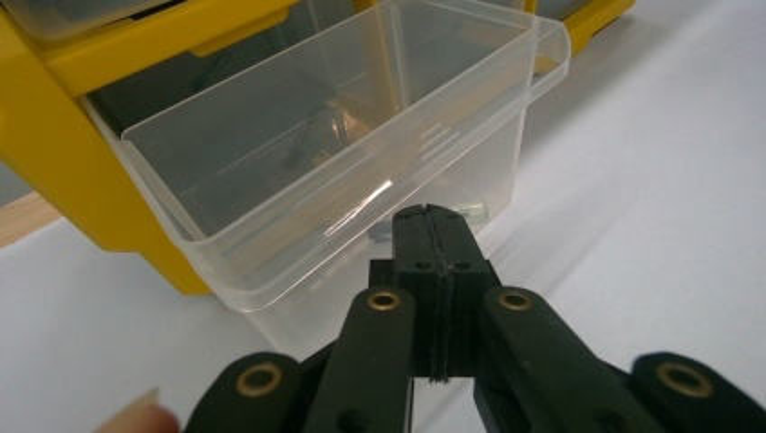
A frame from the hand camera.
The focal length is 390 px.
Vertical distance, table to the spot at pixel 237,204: 4.4cm
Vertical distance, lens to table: 15.9cm
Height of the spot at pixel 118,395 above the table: 0.0cm
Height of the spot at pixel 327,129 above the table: 5.2cm
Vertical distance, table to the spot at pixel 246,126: 7.4cm
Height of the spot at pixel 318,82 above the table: 7.7cm
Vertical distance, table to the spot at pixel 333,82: 7.3cm
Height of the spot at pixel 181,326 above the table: 0.0cm
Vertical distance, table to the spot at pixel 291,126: 6.3cm
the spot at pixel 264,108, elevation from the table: 7.7cm
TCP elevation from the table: 6.9cm
